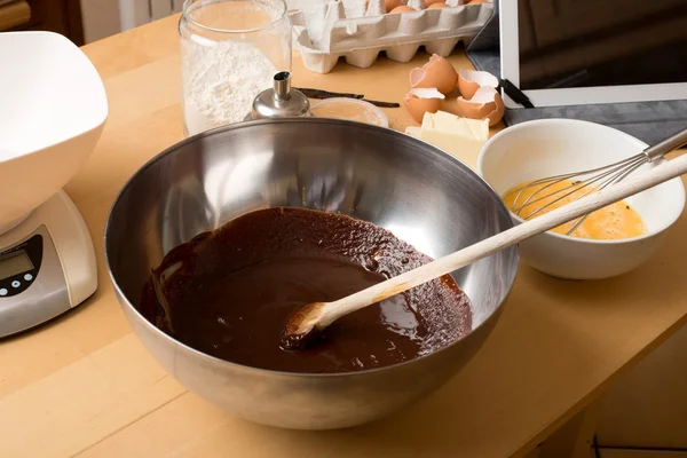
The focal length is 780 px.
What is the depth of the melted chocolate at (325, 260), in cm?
74.1
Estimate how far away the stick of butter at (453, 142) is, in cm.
98.5
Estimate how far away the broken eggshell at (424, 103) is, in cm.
104.7
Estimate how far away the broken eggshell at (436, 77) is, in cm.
109.9
